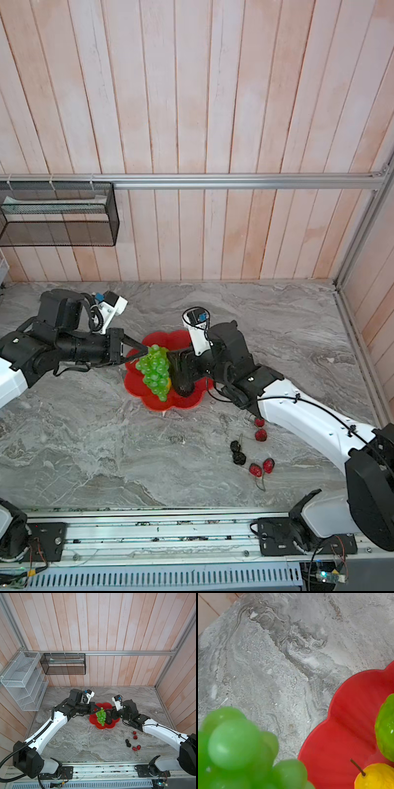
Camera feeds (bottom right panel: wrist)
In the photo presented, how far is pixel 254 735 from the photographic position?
4.47 inches

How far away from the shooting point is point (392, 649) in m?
0.34

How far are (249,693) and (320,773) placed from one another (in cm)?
21.8

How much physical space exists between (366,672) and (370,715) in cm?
5.2

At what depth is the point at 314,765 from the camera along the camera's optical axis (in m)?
0.28

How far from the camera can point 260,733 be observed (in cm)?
12.8

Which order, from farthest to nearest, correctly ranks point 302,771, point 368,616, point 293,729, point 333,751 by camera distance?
point 368,616 > point 293,729 > point 333,751 > point 302,771

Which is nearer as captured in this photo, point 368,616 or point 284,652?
point 368,616

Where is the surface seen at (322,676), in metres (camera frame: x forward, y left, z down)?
(0.391, -0.044, -0.022)

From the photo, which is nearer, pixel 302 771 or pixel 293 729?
pixel 302 771

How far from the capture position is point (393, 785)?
0.720ft

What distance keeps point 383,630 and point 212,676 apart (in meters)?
0.34

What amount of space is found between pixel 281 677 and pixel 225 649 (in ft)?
0.58

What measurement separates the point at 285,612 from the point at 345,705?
0.30 metres

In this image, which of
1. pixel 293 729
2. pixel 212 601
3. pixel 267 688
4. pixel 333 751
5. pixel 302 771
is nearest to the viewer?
pixel 302 771

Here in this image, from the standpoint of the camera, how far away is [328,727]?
0.946 feet

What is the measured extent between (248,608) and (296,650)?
0.21 metres

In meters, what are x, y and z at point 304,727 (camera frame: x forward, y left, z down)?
(0.364, -0.015, 0.048)

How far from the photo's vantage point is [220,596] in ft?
2.30

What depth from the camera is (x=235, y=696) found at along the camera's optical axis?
1.549 ft

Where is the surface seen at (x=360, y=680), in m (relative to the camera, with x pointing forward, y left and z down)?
(0.292, -0.079, -0.012)

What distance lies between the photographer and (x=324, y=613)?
1.521 ft
